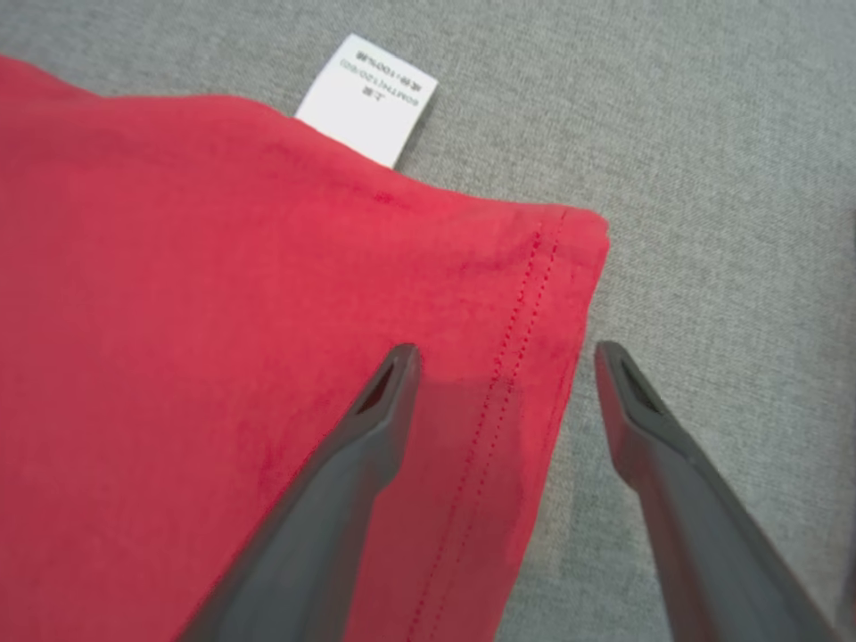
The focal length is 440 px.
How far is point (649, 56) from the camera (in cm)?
14.7
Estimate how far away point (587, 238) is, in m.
0.114
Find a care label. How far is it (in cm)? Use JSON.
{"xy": [368, 94], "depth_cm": 11.4}
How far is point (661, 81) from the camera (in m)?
0.146
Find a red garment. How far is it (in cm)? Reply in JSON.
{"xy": [186, 266], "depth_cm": 10.3}
